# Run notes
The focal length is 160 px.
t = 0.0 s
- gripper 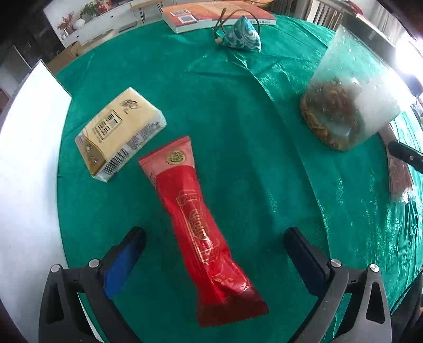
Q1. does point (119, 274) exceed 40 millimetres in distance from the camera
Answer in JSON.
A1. {"answer": true}

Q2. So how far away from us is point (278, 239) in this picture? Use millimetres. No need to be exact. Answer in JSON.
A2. {"answer_mm": 111}

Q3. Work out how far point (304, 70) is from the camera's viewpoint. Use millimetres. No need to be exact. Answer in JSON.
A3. {"answer_mm": 156}

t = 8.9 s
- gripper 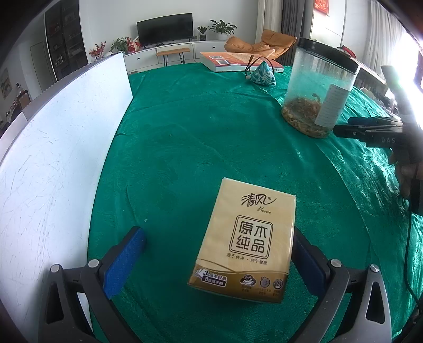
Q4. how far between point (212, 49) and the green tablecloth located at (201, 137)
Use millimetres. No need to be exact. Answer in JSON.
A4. {"answer_mm": 2676}

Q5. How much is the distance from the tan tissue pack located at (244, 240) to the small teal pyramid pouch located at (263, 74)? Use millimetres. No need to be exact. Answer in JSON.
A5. {"answer_mm": 307}

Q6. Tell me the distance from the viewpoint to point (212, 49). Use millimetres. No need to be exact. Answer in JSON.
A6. {"answer_mm": 1935}

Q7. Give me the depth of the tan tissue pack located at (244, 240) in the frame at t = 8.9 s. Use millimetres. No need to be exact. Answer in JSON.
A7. {"answer_mm": 86}

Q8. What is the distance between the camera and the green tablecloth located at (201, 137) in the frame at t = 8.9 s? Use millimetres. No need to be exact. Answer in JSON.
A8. {"answer_mm": 175}

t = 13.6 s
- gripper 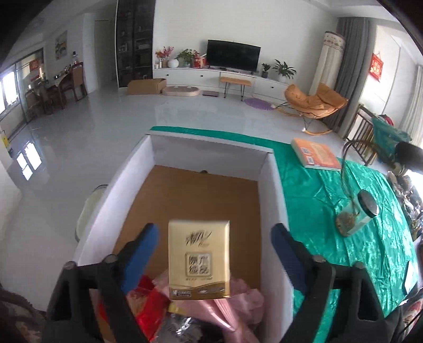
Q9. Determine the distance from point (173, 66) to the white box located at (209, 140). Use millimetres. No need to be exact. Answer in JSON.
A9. {"answer_mm": 2711}

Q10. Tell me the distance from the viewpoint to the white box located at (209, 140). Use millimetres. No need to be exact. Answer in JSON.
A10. {"answer_mm": 362}

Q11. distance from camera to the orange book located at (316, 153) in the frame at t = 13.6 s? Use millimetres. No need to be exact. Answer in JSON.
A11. {"answer_mm": 526}

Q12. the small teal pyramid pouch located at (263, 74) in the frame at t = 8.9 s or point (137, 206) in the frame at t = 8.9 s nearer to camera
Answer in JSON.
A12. {"answer": "point (137, 206) in the frame at t = 8.9 s"}

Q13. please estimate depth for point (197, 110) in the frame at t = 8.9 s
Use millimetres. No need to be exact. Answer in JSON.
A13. {"answer_mm": 210}

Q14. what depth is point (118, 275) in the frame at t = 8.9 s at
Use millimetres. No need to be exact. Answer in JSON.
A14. {"answer_mm": 66}

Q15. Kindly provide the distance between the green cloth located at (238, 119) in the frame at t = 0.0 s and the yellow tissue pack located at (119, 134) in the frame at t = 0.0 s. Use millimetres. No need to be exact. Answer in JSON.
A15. {"answer_mm": 100}

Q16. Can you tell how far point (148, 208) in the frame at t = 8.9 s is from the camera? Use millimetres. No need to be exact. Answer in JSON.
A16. {"answer_mm": 125}

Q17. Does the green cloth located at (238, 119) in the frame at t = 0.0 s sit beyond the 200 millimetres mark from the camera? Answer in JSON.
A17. {"answer": false}

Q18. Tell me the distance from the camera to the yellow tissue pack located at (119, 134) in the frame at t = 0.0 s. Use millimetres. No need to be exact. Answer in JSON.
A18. {"answer_mm": 107}

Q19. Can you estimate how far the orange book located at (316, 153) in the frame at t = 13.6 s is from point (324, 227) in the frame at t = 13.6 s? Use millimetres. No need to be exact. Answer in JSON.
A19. {"answer_mm": 310}

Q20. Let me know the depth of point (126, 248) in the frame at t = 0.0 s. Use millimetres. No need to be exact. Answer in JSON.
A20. {"answer_mm": 83}

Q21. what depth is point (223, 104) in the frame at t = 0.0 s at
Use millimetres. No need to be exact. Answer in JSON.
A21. {"answer_mm": 139}

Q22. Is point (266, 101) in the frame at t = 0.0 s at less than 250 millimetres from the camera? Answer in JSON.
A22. {"answer": true}

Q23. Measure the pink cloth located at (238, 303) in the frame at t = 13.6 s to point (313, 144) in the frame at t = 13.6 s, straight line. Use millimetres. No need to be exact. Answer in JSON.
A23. {"answer_mm": 625}

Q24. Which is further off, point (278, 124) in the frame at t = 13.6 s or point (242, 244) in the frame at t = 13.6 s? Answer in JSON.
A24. {"answer": "point (278, 124) in the frame at t = 13.6 s"}

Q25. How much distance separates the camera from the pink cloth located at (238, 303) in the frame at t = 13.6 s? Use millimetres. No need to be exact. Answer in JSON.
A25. {"answer_mm": 184}

